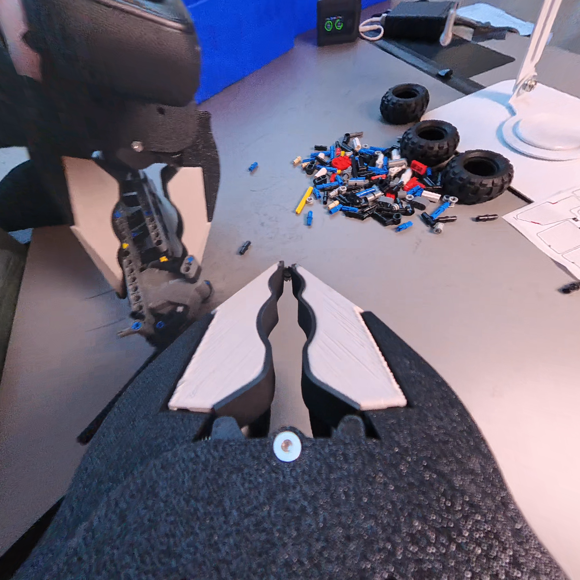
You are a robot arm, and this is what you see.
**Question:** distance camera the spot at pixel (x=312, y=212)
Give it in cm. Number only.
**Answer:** 25.6

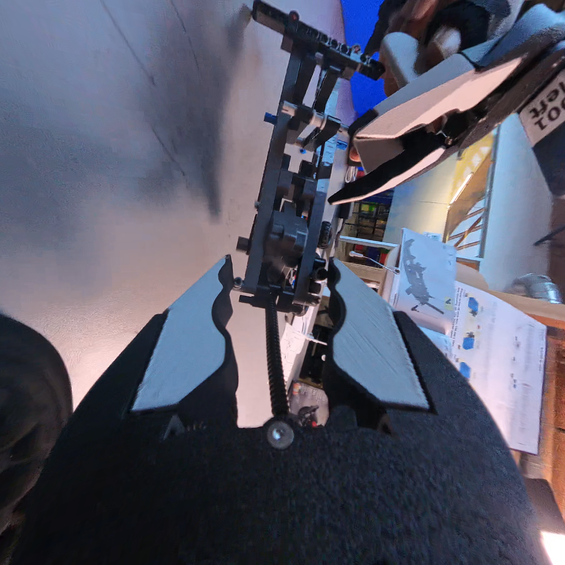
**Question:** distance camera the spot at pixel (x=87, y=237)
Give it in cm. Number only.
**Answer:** 10.1

